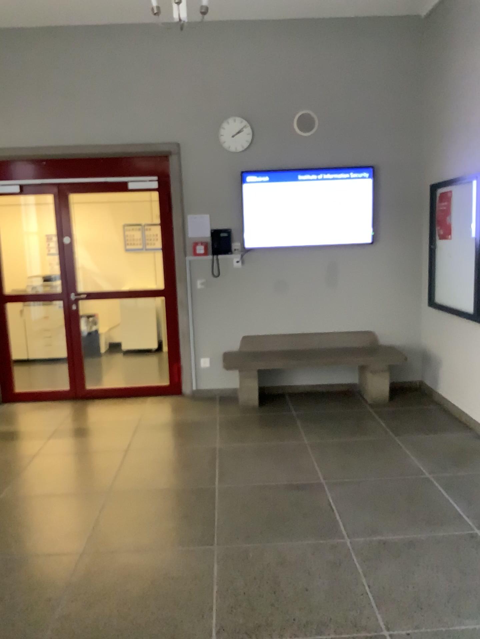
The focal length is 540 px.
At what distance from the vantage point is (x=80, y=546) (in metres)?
2.82

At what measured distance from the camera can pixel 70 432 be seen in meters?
4.50

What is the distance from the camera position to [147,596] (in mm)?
2420

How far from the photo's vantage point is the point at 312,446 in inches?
159

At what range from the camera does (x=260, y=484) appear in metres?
3.46

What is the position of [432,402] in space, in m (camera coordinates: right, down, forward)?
(1.71, 0.79, 4.74)

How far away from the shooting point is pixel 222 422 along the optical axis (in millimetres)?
4660

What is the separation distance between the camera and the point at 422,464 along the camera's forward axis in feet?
12.0

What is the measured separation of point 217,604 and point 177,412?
2665mm

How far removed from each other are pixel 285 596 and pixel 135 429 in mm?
2411

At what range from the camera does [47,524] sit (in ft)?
10.0

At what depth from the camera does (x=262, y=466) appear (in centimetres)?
372

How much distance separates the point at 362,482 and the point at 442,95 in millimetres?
3408

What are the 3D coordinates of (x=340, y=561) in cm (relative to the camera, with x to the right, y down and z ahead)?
(49, 122, 262)

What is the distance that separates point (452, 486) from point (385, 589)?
114 centimetres

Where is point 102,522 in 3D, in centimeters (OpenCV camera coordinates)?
(-78, 120, 306)
